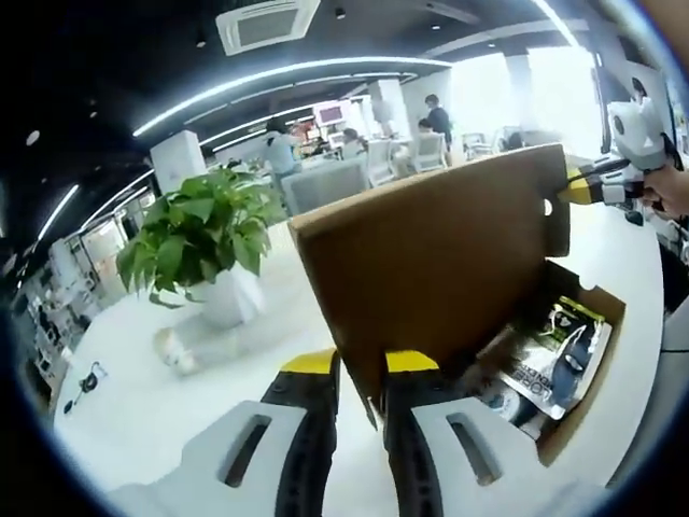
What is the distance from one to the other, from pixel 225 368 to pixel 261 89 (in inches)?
217.36

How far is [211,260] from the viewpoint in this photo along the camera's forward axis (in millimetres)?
331

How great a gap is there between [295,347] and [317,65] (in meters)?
4.606

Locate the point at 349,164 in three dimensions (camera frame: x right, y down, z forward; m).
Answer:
(-0.024, -0.422, 1.071)

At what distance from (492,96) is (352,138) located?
3809mm

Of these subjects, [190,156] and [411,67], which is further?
[411,67]

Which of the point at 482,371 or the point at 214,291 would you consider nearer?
the point at 482,371

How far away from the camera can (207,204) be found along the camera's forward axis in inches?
10.15

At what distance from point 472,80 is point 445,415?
6.212 metres

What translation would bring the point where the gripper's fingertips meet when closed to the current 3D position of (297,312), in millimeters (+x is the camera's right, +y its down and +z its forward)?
(-106, 70, 295)

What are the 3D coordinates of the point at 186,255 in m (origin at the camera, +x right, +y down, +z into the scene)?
(-0.275, 0.009, 0.302)

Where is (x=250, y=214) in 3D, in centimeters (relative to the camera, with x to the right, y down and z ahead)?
(-21.2, -7.2, 43.1)

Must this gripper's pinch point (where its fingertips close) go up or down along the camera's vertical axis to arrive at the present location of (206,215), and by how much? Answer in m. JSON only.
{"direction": "up", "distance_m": 0.092}

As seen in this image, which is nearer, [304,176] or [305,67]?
[304,176]

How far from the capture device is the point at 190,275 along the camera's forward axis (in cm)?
31.1

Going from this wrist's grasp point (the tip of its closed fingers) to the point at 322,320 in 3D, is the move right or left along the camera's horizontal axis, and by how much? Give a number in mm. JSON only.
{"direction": "left", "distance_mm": 54}

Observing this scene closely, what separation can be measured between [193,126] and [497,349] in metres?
6.208

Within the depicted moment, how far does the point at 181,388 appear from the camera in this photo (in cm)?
27.5

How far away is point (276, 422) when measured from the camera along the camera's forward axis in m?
0.052

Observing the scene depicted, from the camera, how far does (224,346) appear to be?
0.367 m

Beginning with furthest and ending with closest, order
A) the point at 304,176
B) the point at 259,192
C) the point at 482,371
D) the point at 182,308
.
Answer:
1. the point at 304,176
2. the point at 182,308
3. the point at 259,192
4. the point at 482,371

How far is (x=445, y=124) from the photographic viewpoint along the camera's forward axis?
286.7 centimetres

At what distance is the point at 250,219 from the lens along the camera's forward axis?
42.9 cm

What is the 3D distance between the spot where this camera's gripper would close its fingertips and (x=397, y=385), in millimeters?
52

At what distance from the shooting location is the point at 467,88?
13.115ft

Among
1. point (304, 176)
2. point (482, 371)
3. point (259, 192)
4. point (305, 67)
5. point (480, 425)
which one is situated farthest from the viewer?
point (305, 67)

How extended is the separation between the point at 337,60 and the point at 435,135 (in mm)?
2609
